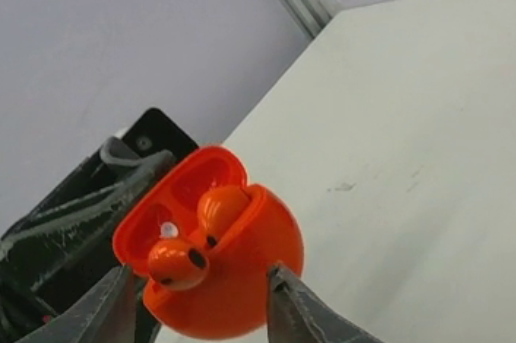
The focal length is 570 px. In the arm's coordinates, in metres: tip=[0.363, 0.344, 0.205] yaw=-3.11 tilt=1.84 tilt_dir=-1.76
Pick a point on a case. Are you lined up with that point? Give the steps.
Case: pixel (231, 283)
Going straight down, the gripper lands at: (200, 276)
Error right in the picture: about 0.005 m
Error up in the picture: about 0.002 m
Picture right, in the arm's axes = (cos(yaw), sin(yaw)) = (cos(-3.11), sin(-3.11)) = (-1.000, -0.032)
Picture up, in the arm's axes = (-sin(yaw), cos(yaw)) = (0.032, -1.000)
Move = error right * picture right + error up * picture up = 0.005 * (-1.000, -0.032) + 0.002 * (0.032, -1.000) = (-0.005, -0.002) m
New position = tip + move = (0.363, 0.344) + (-0.005, -0.002) = (0.358, 0.342) m
Distance to move = sqrt((-0.005)^2 + (-0.002)^2) = 0.005 m
Lined up (within 0.02 m)? 0.005 < 0.02, so yes
